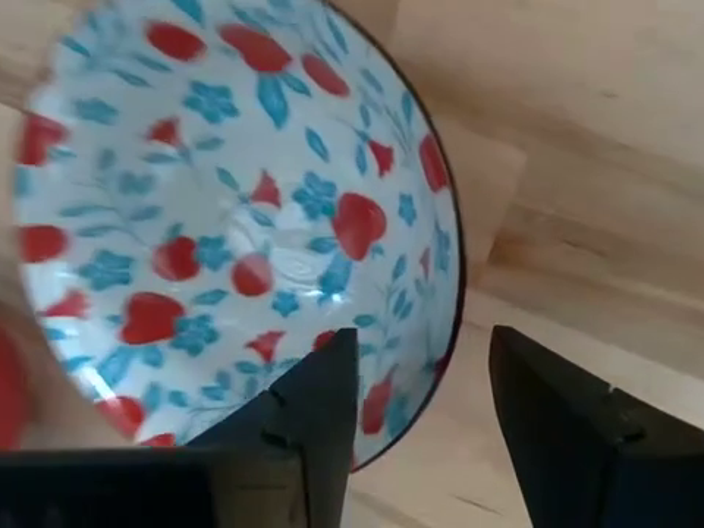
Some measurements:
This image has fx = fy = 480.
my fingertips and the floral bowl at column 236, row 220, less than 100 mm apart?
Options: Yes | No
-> Yes
